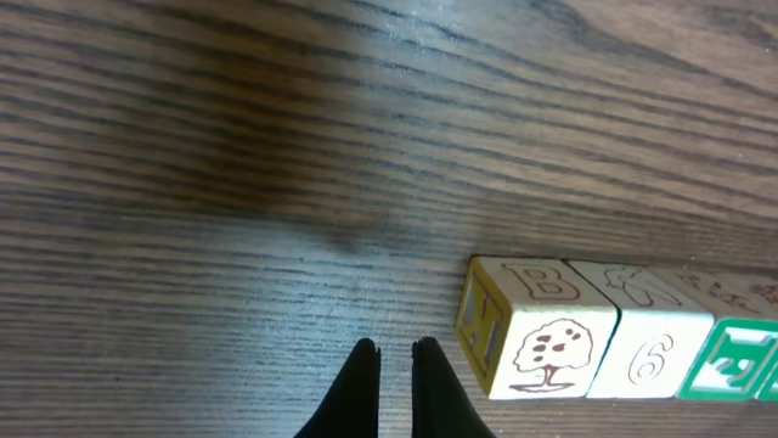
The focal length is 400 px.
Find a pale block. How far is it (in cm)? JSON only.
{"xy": [665, 324], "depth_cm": 10.5}
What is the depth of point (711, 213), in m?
0.131
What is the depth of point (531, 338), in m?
0.099
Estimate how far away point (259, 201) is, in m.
0.105
